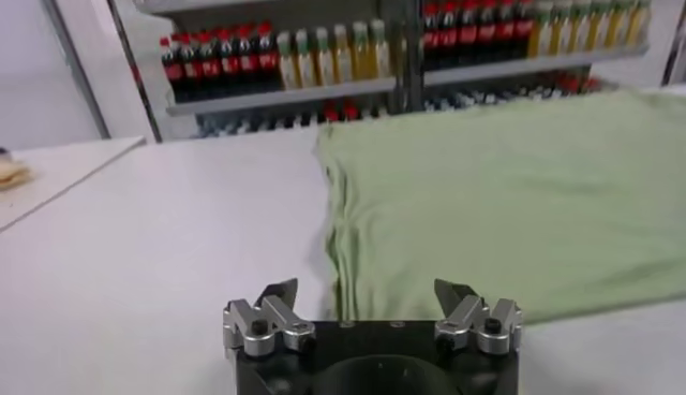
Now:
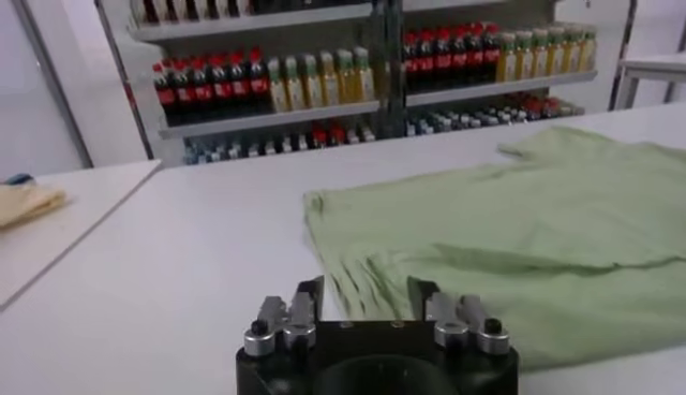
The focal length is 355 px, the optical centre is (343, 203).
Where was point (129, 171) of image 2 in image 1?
[108, 147]
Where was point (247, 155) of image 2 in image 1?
[255, 132]
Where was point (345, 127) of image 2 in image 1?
[359, 106]
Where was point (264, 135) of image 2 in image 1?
[275, 114]
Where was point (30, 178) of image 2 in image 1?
[5, 152]
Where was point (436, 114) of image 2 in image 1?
[459, 93]
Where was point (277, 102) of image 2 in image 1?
[286, 79]
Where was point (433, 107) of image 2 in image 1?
[455, 86]
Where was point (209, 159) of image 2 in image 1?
[217, 136]
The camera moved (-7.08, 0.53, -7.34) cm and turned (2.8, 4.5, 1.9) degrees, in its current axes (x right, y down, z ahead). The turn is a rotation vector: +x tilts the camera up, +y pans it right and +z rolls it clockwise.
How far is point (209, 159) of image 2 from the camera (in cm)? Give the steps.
In image 1: (217, 136)
Lens distortion: small
With the camera's turn undone = (217, 136) rotated by (-2.8, -4.5, -1.9) degrees = (184, 157)
Parallax in x = 184 - 209 = -25 px
Pixels from centre = 184 - 343 = -159 px
Depth = (focal length * move right - pixels from centre * move ahead) / parallax = (355 * (-7.08) - (-159) * (-7.34)) / (-25) = (-2513.4 - 1167.06) / (-25) = -3680.46 / (-25) = 147.2 cm
